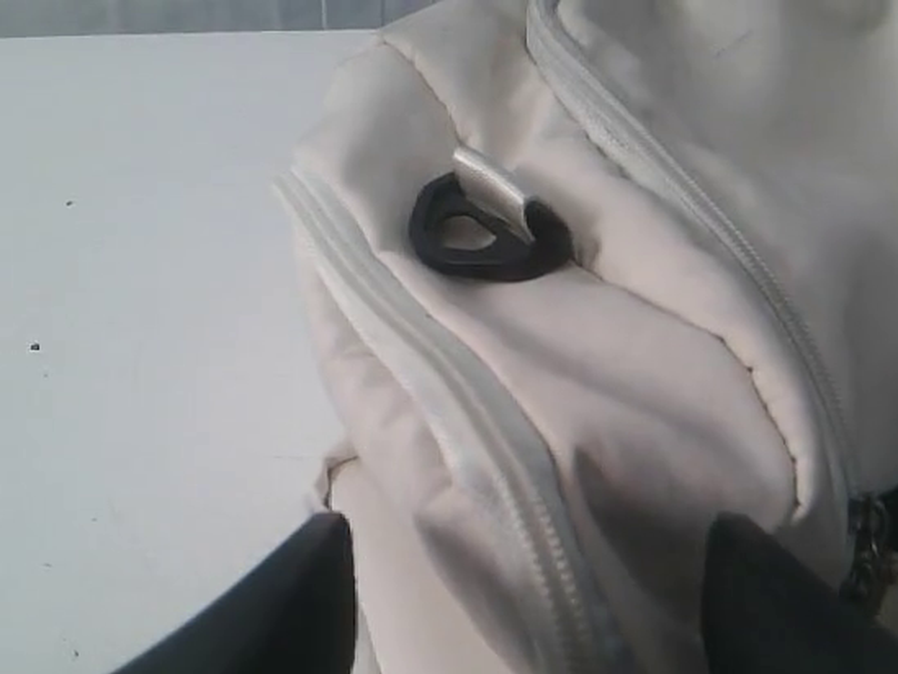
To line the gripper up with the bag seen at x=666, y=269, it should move 30mm right and 28mm up.
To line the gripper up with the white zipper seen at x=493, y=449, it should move 6mm left and 10mm up.
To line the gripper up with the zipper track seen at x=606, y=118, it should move 20mm right and 56mm up.
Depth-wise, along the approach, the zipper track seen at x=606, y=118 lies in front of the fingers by 118mm.
